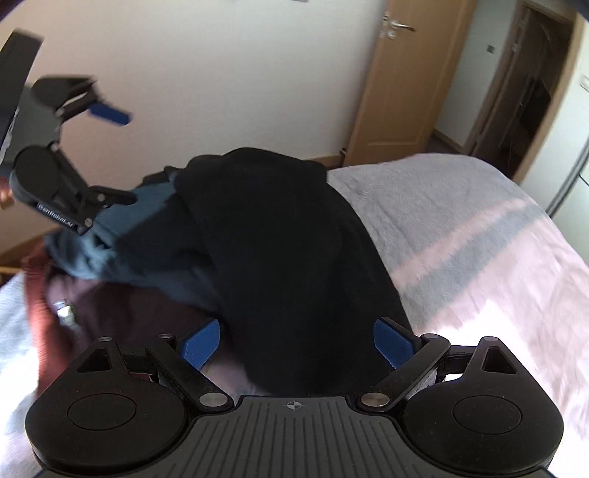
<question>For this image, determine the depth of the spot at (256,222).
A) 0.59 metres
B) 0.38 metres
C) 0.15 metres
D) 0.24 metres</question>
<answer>D)</answer>
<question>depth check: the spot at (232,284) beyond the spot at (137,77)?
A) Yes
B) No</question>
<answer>B)</answer>
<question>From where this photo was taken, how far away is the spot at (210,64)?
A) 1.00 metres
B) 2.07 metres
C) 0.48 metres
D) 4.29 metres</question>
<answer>A)</answer>
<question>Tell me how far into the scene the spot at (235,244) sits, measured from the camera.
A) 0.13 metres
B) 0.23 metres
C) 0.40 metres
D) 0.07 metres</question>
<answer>B)</answer>
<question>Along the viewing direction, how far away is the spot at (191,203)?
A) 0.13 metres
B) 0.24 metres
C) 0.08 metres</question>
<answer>B)</answer>
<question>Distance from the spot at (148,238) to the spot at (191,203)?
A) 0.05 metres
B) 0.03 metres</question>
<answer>A)</answer>
